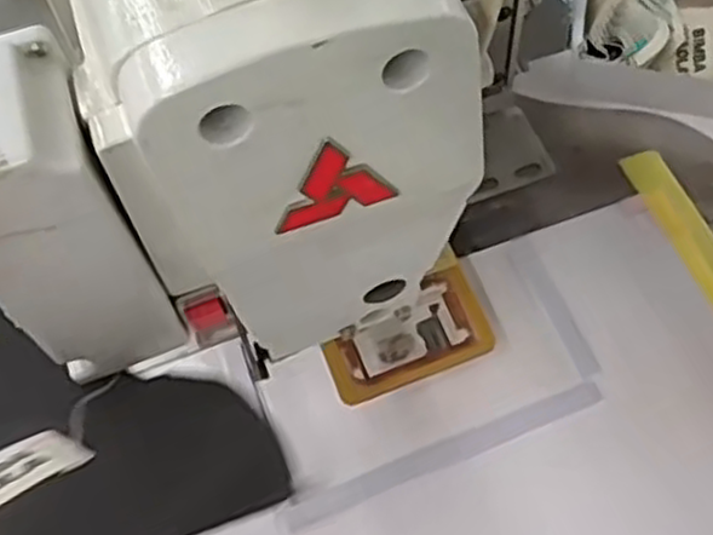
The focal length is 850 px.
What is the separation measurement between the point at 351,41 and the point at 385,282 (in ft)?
0.461

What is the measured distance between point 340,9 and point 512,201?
28.9cm

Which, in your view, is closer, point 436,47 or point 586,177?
point 436,47

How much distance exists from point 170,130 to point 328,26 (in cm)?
4.8

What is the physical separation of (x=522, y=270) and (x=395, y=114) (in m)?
0.238

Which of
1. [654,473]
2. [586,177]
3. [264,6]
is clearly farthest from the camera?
[586,177]

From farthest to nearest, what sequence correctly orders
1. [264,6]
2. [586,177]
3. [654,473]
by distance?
[586,177] → [654,473] → [264,6]

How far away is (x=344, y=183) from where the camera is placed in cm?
25.0

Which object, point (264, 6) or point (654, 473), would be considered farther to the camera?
point (654, 473)

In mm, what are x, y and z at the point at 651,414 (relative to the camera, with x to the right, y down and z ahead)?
(144, 70, 420)

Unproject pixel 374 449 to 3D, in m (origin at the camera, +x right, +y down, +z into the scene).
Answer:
(0.009, 0.087, 0.426)

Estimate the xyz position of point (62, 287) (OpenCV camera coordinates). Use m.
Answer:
(-0.088, 0.005, 0.261)

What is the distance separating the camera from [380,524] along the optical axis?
391 millimetres

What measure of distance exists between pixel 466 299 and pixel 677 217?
0.133 m

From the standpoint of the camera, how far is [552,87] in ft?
1.638

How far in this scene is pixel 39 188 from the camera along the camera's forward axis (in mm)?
217

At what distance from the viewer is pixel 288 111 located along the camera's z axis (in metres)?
0.221

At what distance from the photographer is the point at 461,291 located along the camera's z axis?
43.1cm

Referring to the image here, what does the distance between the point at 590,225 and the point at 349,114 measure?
10.55 inches

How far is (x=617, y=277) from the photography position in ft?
1.489

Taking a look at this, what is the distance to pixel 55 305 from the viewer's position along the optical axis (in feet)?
0.884

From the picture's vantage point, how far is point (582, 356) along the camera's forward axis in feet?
1.430
